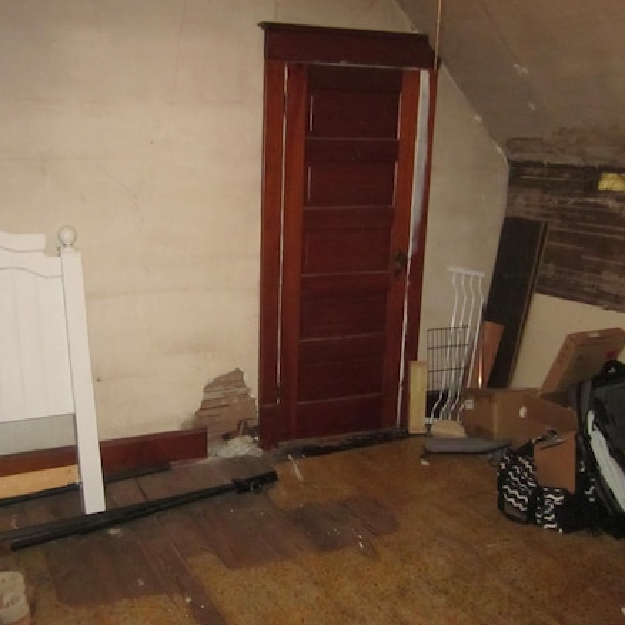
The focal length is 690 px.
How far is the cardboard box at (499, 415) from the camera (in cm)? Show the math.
Endpoints: (465, 394), (536, 394)
Real size ≈ 35.1 cm
Size in the image = 536 - 465 = 71 px
Distance = focal length · real size / size in the image = 690 · 35.1 / 71 = 341.1 cm
